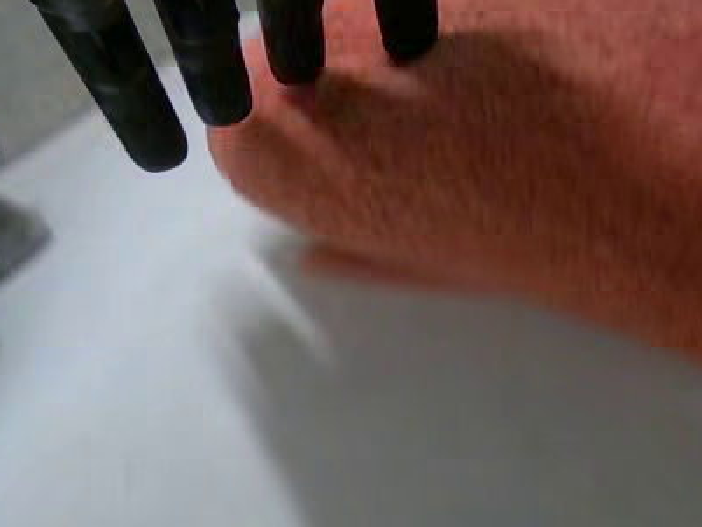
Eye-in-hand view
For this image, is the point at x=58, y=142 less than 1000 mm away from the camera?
yes

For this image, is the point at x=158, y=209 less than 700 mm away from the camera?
yes

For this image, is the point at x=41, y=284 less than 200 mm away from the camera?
no

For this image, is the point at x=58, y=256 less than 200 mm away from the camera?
no

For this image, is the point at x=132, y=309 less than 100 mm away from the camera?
no

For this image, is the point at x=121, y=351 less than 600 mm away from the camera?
yes

